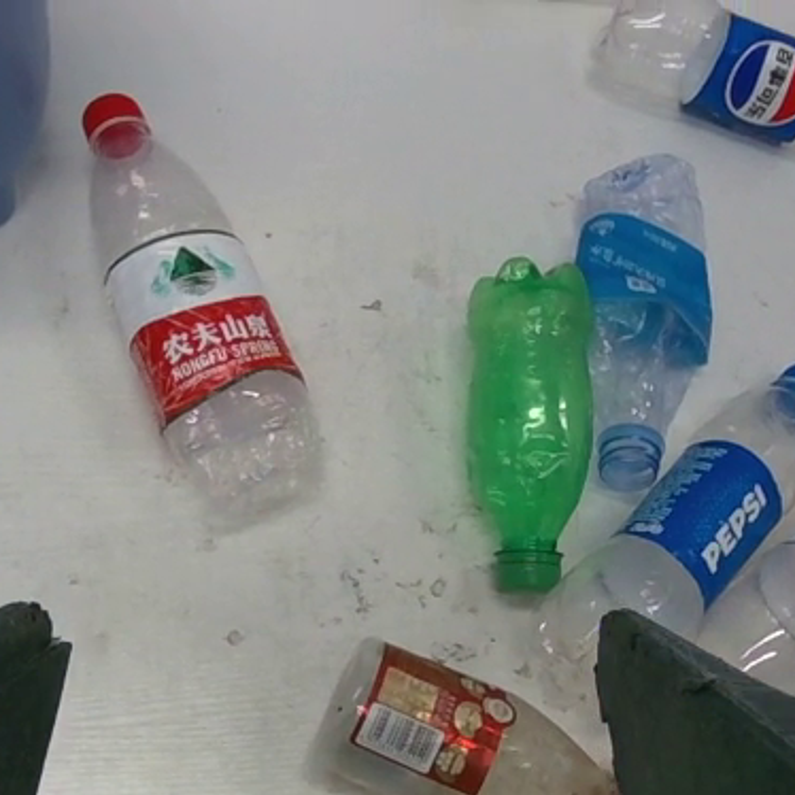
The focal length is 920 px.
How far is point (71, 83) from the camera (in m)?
0.52
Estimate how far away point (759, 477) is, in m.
0.43
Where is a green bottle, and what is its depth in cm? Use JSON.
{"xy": [530, 309], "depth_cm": 43.8}
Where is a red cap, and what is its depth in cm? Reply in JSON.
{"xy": [111, 107], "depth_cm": 46.4}
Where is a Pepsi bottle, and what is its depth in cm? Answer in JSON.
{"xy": [694, 58], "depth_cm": 55.9}
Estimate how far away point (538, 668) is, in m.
0.43
